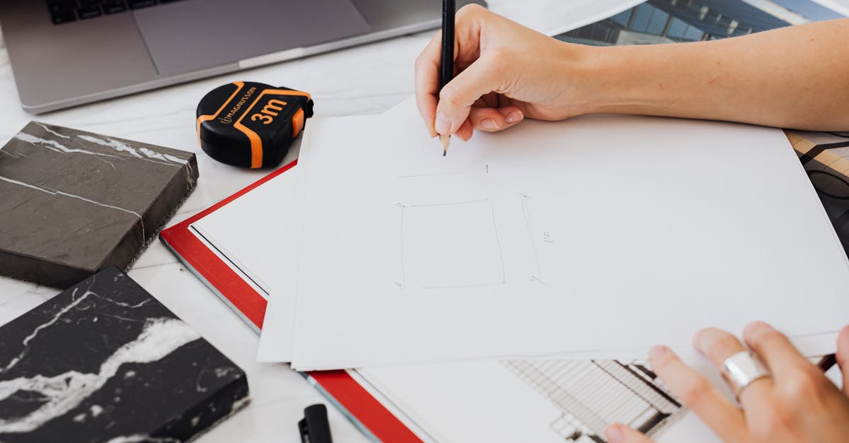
Q1. What's the range from the camera to pixel <470, 162> (m)?
A1. 0.524 m.

Q2. Checking: how far is pixel <572, 98> from my camera right now (m)?
A2. 0.539 m.

Q3. Work out how far the tape measure at <251, 123> is from the camera's viewpoint. I need it in m.
A3. 0.531 m.

Q4. What depth would a depth sensor at the camera report for pixel <811, 46> (m)?
A4. 0.535 m.

Q5. Given 0.9 m, is pixel <79, 182> nearer the camera than that?
A5. Yes.

